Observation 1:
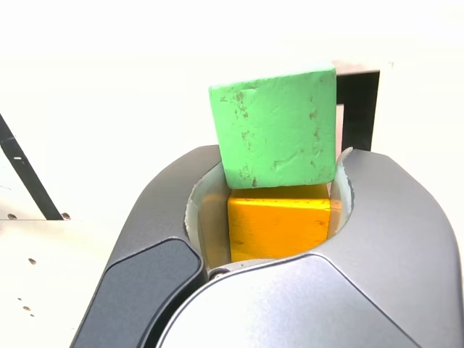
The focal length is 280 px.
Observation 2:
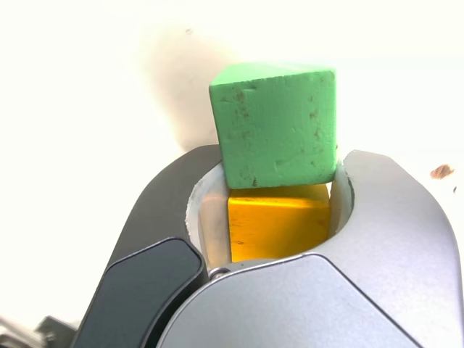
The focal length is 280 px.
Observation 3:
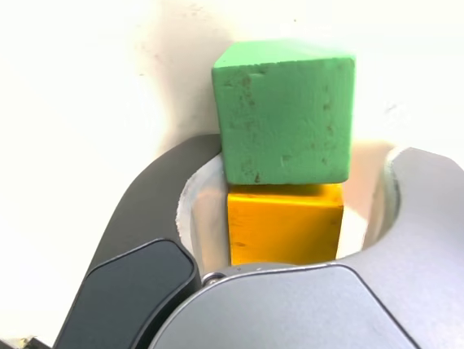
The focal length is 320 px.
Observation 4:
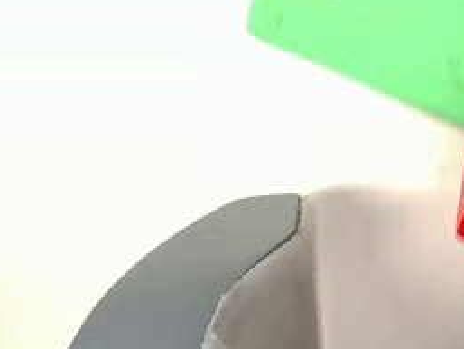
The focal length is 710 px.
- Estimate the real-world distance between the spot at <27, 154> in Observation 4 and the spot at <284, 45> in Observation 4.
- 9.4 cm
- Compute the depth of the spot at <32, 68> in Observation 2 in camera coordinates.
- 16.6 cm
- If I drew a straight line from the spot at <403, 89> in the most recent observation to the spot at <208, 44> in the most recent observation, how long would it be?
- 6.0 cm
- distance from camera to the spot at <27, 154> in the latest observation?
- 18.3 cm
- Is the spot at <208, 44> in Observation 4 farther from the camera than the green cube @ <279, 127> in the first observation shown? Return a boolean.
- True
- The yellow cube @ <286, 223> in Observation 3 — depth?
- 10.5 cm
